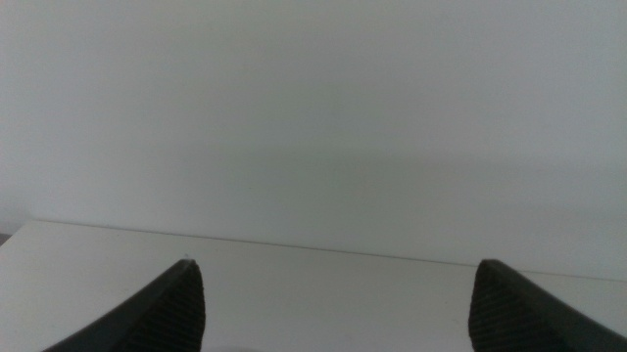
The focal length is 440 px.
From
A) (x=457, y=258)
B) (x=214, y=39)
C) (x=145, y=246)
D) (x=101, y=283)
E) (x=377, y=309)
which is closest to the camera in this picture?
(x=214, y=39)

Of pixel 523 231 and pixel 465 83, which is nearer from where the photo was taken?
pixel 465 83

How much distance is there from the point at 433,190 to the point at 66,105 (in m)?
0.521

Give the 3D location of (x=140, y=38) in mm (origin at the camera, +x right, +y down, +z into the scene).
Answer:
(-205, -172, 547)

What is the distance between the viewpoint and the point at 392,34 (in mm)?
473

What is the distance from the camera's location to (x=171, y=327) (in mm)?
98

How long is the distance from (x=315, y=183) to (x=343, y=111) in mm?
113

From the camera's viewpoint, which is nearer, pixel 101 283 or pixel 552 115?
pixel 552 115

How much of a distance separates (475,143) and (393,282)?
217 mm

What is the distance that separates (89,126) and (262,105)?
274 mm

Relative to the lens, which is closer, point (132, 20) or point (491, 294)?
point (491, 294)

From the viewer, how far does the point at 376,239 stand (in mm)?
622

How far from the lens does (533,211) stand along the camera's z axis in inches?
21.26

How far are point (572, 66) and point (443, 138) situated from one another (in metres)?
0.146

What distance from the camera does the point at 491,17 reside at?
446 mm

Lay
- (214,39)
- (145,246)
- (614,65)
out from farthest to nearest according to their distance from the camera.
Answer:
(145,246)
(214,39)
(614,65)

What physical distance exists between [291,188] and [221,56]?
0.643 ft

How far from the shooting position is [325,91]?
52.3cm

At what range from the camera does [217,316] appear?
23.29 inches

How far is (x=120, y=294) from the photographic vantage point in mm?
646

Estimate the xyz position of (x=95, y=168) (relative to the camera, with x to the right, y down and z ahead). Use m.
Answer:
(-0.328, -0.015, 0.690)

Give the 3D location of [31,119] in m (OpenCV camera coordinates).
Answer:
(-0.412, -0.088, 0.666)

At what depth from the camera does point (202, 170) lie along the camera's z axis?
2.088ft
